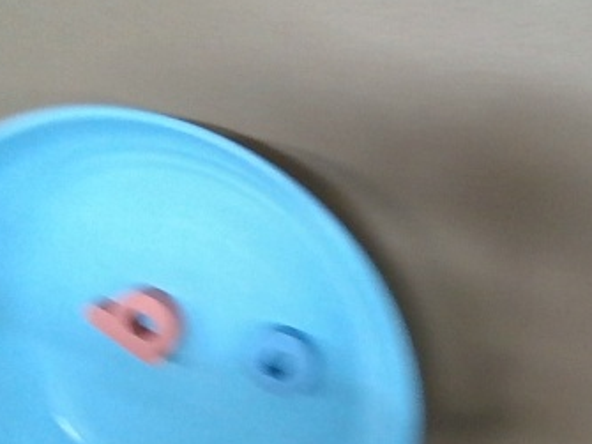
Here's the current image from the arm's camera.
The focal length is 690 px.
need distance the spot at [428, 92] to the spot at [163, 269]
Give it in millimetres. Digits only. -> 111
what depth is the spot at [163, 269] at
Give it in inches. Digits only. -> 9.9
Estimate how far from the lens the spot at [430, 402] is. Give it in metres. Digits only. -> 0.239
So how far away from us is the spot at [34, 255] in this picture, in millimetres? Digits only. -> 263
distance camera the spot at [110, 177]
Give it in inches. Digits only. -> 9.6
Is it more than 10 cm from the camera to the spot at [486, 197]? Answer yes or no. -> Yes
